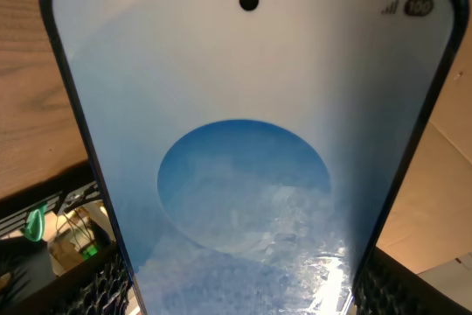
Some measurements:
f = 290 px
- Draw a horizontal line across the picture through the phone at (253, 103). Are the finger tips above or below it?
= below
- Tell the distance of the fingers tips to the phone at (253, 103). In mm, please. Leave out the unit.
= 56
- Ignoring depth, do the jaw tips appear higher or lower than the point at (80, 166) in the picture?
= lower
